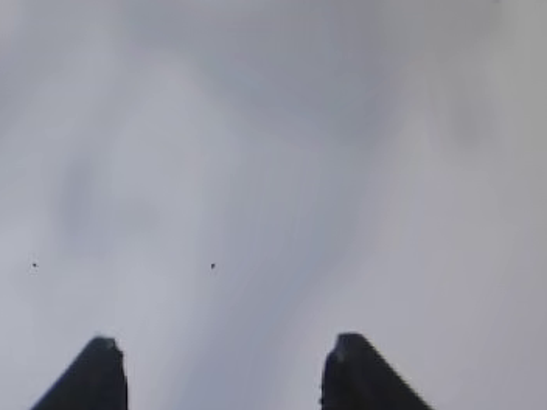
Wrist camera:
<question>Under 30 inches from the camera, the spot at x=526, y=260?</question>
<answer>yes</answer>
<question>What distance separates the spot at x=479, y=218 from the camera? (in inches) Round it.</question>
<answer>14 inches</answer>
<question>Work out how far the spot at x=70, y=64 is from the camera's viewpoint. (in inches) Round it.</question>
<answer>14 inches</answer>
<question>Camera distance of the spot at x=476, y=115? (in inches) Round it.</question>
<answer>14 inches</answer>
<question>Determine whether the spot at x=108, y=13 is positioned at a distance of less than 30 inches from the camera.</question>
<answer>yes</answer>
